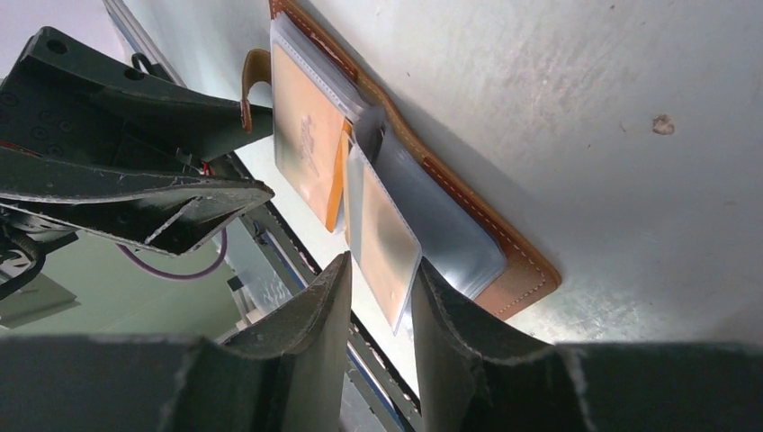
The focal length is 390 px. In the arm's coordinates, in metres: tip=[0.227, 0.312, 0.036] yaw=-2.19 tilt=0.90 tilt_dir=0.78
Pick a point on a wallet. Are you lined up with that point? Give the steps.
Wallet: pixel (528, 281)
Spot straight below the gripper: (385, 256)
Gap right in the picture ≈ 0.046 m
Gap up in the picture ≈ 0.014 m, after correcting for the viewing angle (in raw pixels, the point is below the landing spot)
Picture right, in the arm's axes = (cos(yaw), sin(yaw)) = (cos(-2.19), sin(-2.19)) = (-0.580, -0.814)
Picture up, in the arm's axes = (-sin(yaw), cos(yaw)) = (0.814, -0.580)
Move = gap right * picture right + gap up * picture up = 0.046 * (-0.580, -0.814) + 0.014 * (0.814, -0.580) = (-0.015, -0.046) m
New position = tip + move = (0.227, 0.312) + (-0.015, -0.046) = (0.212, 0.266) m
Distance to move = sqrt((-0.015)^2 + (-0.046)^2) = 0.048 m
Lined up (within 0.02 m)? 0.048 >= 0.02, so no
